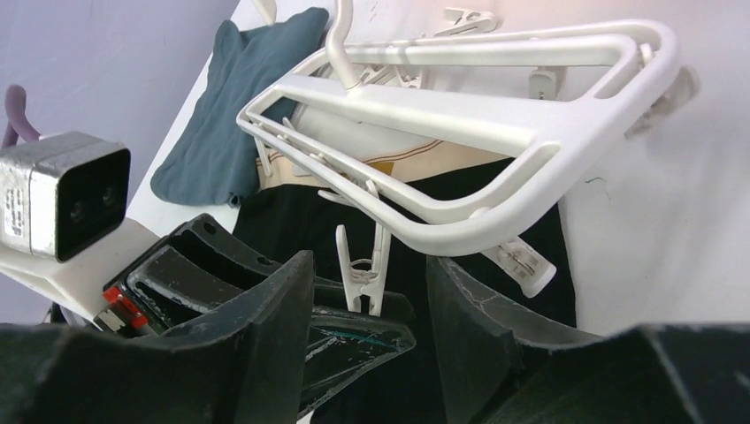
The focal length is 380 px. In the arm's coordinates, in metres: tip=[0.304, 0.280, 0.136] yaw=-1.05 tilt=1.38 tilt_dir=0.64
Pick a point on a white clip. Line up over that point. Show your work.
White clip: at (363, 280)
Where the gripper would land: (475, 313)
Error right in the image ≈ -0.022 m
Error up in the image ≈ 0.001 m
Image right, in the arm's axes = (cos(yaw), sin(yaw)) = (cos(-1.05), sin(-1.05)) = (0.498, -0.867)
Image up, in the arm's axes = (-sin(yaw), cos(yaw)) = (0.867, 0.498)
Move = error right · image right + error up · image up = -0.022 · (0.498, -0.867) + 0.001 · (0.867, 0.498) = (-0.010, 0.020) m
New position = tip + move = (0.304, 0.280) + (-0.010, 0.020) = (0.294, 0.300) m
Distance to move = √((-0.010)² + 0.020²) = 0.022 m
Lined up already (within 0.02 m)? 0.022 ≥ 0.02, so no
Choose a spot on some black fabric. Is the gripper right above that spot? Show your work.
Black fabric: at (287, 221)
Where the gripper would land: (475, 313)
Error right in the image ≈ -0.167 m
Error up in the image ≈ 0.104 m
Image right, in the arm's axes = (cos(yaw), sin(yaw)) = (cos(-1.05), sin(-1.05)) = (0.498, -0.867)
Image up, in the arm's axes = (-sin(yaw), cos(yaw)) = (0.867, 0.498)
Move = error right · image right + error up · image up = -0.167 · (0.498, -0.867) + 0.104 · (0.867, 0.498) = (0.007, 0.197) m
New position = tip + move = (0.304, 0.280) + (0.007, 0.197) = (0.311, 0.477) m
Distance to move = √(0.007² + 0.197²) = 0.197 m
Lined up (within 0.02 m)? 0.197 ≥ 0.02, so no
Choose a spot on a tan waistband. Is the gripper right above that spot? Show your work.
Tan waistband: at (436, 158)
Where the gripper would land: (475, 313)
Error right in the image ≈ -0.016 m
Error up in the image ≈ 0.125 m
Image right, in the arm's axes = (cos(yaw), sin(yaw)) = (cos(-1.05), sin(-1.05)) = (0.498, -0.867)
Image up, in the arm's axes = (-sin(yaw), cos(yaw)) = (0.867, 0.498)
Move = error right · image right + error up · image up = -0.016 · (0.498, -0.867) + 0.125 · (0.867, 0.498) = (0.100, 0.076) m
New position = tip + move = (0.304, 0.280) + (0.100, 0.076) = (0.404, 0.356) m
Distance to move = √(0.100² + 0.076²) = 0.126 m
Lined up (within 0.02 m)? 0.126 ≥ 0.02, so no
